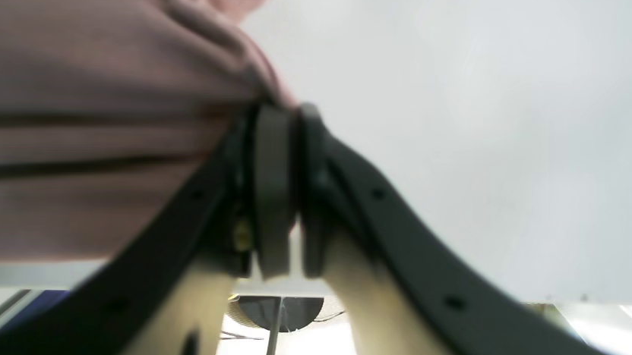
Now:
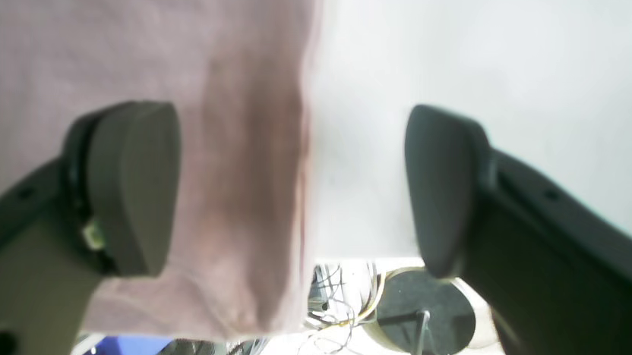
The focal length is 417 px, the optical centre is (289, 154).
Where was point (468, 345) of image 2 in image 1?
[314, 319]
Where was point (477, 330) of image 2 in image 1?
[324, 307]
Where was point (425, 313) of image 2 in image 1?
[281, 291]
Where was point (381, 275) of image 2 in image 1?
hidden
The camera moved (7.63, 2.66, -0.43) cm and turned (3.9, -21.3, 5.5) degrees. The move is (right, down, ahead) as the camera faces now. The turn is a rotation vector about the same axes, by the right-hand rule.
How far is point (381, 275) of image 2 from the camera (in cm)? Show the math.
Same point in image 1: hidden, so can't triangulate
Depth ≈ 93.8 cm
